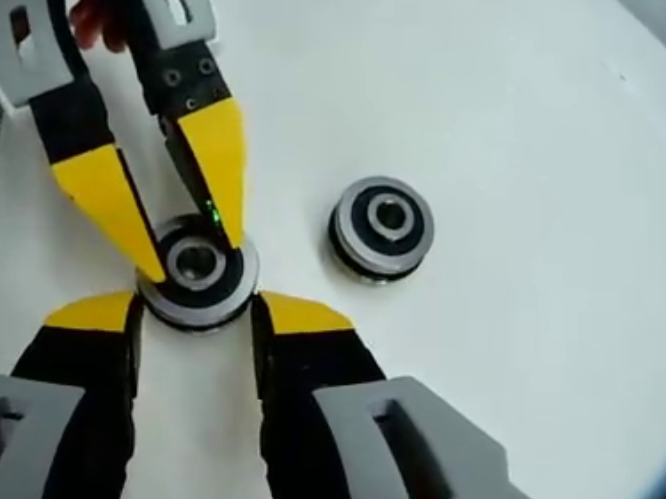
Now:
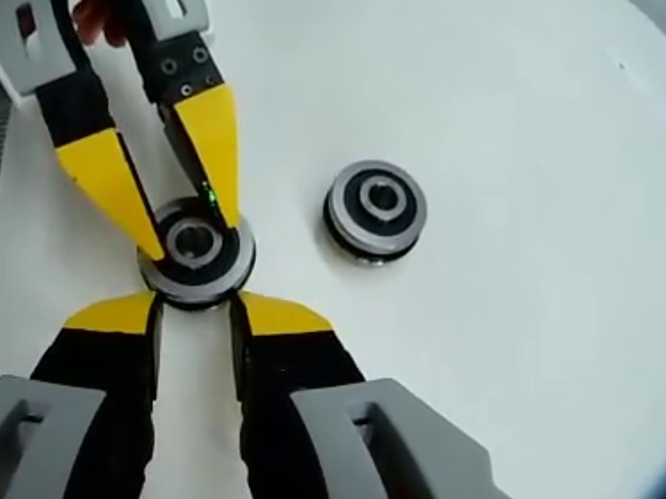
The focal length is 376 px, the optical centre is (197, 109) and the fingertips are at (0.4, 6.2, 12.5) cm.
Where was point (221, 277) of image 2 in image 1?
[224, 299]
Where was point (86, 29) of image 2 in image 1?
[83, 32]
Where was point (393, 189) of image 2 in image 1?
[401, 207]
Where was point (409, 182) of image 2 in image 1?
[416, 199]
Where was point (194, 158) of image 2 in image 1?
[197, 175]
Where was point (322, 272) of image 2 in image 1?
[327, 289]
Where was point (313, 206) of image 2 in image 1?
[318, 224]
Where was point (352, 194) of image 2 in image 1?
[359, 212]
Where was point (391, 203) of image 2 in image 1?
[399, 222]
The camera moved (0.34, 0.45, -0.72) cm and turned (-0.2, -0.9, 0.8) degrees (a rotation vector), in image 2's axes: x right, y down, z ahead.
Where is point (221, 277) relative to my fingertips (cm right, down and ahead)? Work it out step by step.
In image 1: (224, 299)
Lens distortion: too large to triangulate
Depth by eye ≈ 11.8 cm
Right of the camera ≈ 0.8 cm
Down from the camera ≈ 5.7 cm
Offset = (right, down, depth) - fingertips = (0.8, 5.7, 11.8) - (0.4, 6.2, 12.5) = (0.4, -0.5, -0.7) cm
Between the fingers? yes
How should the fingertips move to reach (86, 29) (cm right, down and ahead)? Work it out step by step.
In image 1: (83, 32)
Lens distortion: small
Corrected for the turn = (83, 32) rotated by (0.2, 0.9, -0.8) degrees = (88, 33)
Disparity in y = 33 - 29 = 4 px, too small to triangulate
Depth by eye ≈ 17.6 cm
Right of the camera ≈ -5.5 cm
Down from the camera ≈ -3.9 cm
Offset = (right, down, depth) - fingertips = (-5.5, -3.9, 17.6) - (0.4, 6.2, 12.5) = (-5.9, -10.1, 5.1) cm
Between the fingers? no
